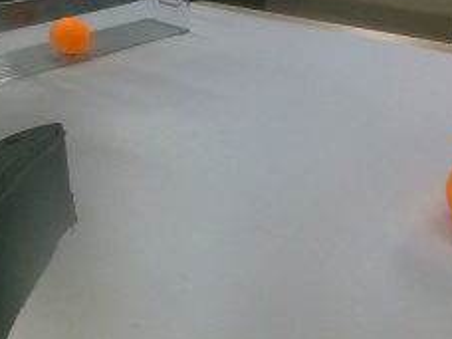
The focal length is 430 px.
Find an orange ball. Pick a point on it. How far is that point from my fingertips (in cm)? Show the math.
Where the fingertips would meet: at (265, 135), depth ~ 11.2 cm
Orange ball: at (70, 36), depth ~ 42.4 cm
Ahead = object depth - fingertip depth = 42.4 - 11.2 = 31.2 cm
Right of the fingertips ~ -16.7 cm
Down from the fingertips ~ -7.9 cm
Total distance = sqrt(ahead**2 + right**2 + down**2) = sqrt(31.2**2 + (-16.7)**2 + (-7.9)**2) = 36.3 cm
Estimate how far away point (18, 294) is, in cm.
7.1
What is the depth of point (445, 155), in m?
0.26
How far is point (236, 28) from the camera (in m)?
0.54
